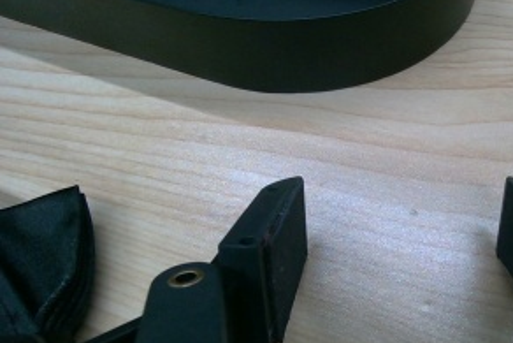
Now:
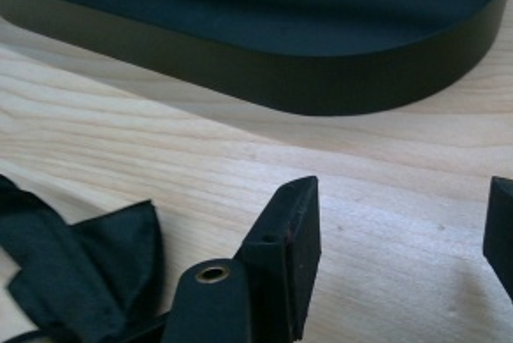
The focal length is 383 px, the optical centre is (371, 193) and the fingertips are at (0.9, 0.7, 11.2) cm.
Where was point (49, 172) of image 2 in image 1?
out of view
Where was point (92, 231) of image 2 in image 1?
[3, 223]
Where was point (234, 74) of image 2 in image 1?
[180, 45]
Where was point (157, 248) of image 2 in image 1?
[83, 242]
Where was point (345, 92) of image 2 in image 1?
[307, 64]
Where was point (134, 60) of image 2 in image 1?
[67, 32]
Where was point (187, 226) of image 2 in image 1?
[124, 216]
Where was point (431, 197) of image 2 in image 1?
[402, 180]
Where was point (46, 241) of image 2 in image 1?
out of view
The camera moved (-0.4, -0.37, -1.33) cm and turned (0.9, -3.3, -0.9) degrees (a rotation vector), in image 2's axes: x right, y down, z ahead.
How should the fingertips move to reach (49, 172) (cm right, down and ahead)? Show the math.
Same point in image 1: out of view, so can't triangulate
Depth by eye ~ 14.6 cm
Right of the camera = (x - centre x) * depth / focal length = (49 - 371) * 14.6 / 383 = -12.3 cm
Down from the camera = (y - centre y) * depth / focal length = (172 - 193) * 14.6 / 383 = -0.8 cm
Offset = (right, down, depth) - fingertips = (-12.3, -0.8, 14.6) - (0.9, 0.7, 11.2) = (-13.2, -1.5, 3.4) cm
Between the fingers? no
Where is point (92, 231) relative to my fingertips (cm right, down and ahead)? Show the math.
Same point in image 1: (3, 223)
Lens distortion: small
Corrected for the turn = (3, 223) rotated by (-0.9, 3.3, 0.9) degrees = (42, 222)
Parallax in x = 42 - 92 = -50 px
Pixels from centre = 42 - 371 = -329 px
Depth = (focal length * move right - pixels from centre * move ahead) / parallax = (383 * (-0.4) - (-329) * (-1.33)) / (-50) = (-153.2 - 437.57) / (-50) = -590.77 / (-50) = 11.8 cm
Right of the camera = (x - centre x) * depth / focal length = (92 - 371) * 11.8 / 383 = -8.6 cm
Down from the camera = (y - centre y) * depth / focal length = (231 - 193) * 11.8 / 383 = 1.2 cm
Offset = (right, down, depth) - fingertips = (-8.6, 1.2, 11.8) - (0.9, 0.7, 11.2) = (-9.5, 0.5, 0.6) cm
Between the fingers? no
